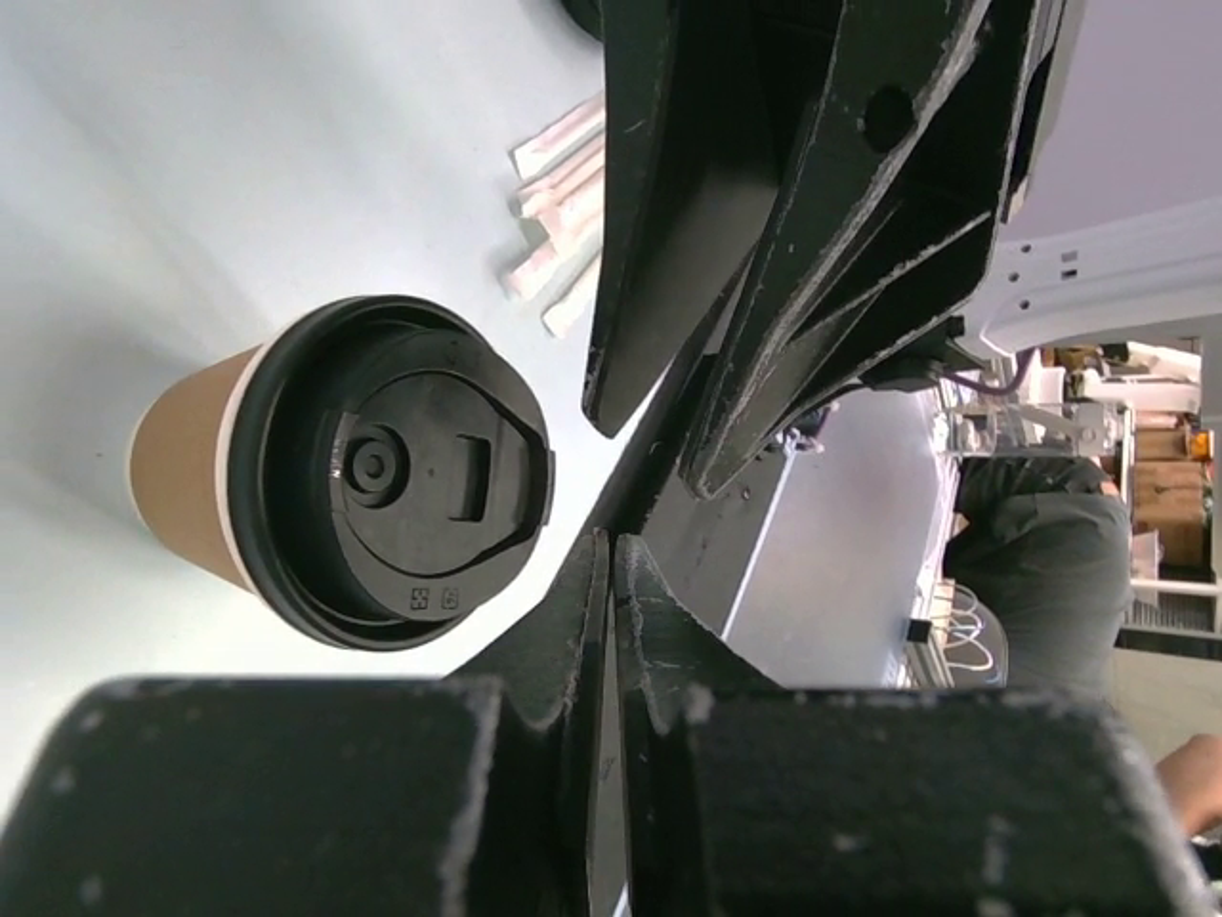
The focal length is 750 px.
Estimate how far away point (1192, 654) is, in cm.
365.4
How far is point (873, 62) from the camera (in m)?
0.110
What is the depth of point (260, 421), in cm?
15.5
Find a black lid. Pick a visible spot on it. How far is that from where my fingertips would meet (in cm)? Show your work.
Where the fingertips would meet: pixel (608, 553), depth ≈ 14.9 cm
Black lid: pixel (392, 459), depth ≈ 16.8 cm
Ahead = object depth - fingertip depth = 16.8 - 14.9 = 1.9 cm
Right of the fingertips ≈ -4.9 cm
Down from the fingertips ≈ -1.9 cm
Straight-line distance = sqrt(ahead^2 + right^2 + down^2) = sqrt(1.9^2 + (-4.9)^2 + (-1.9)^2) = 5.6 cm
